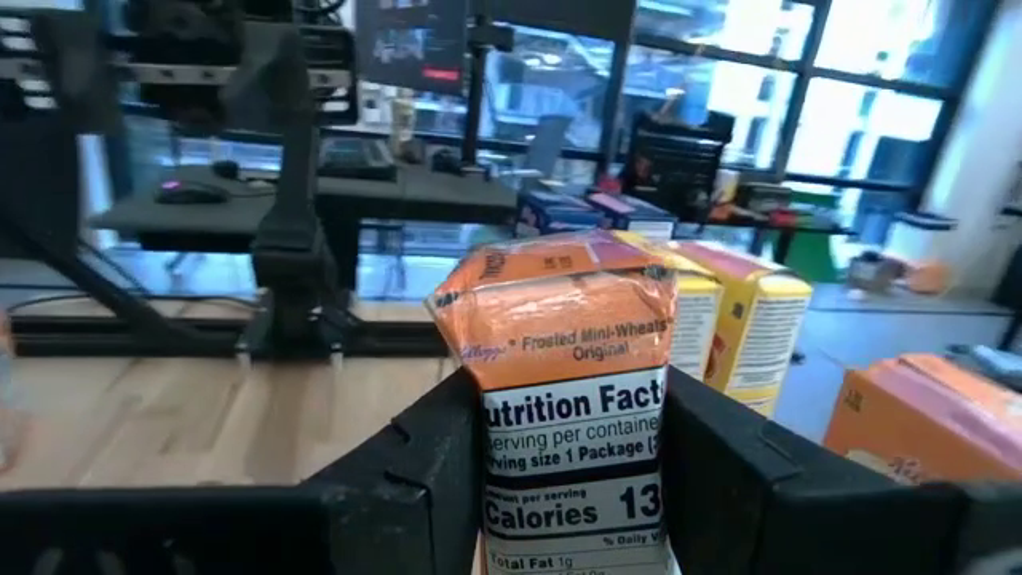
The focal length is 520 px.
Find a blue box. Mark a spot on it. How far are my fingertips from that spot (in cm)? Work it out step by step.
Where the fingertips would meet: at (570, 376), depth ≈ 10.9 cm
Blue box: at (554, 213), depth ≈ 35.5 cm
Ahead = object depth - fingertip depth = 35.5 - 10.9 = 24.6 cm
Right of the fingertips ≈ 1.3 cm
Down from the fingertips ≈ -7.0 cm
Straight-line distance = √(ahead² + right² + down²) = √(24.6² + 1.3² + (-7.0)²) = 25.6 cm
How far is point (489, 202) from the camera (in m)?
1.09
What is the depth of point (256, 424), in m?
0.52
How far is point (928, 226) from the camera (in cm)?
401.7
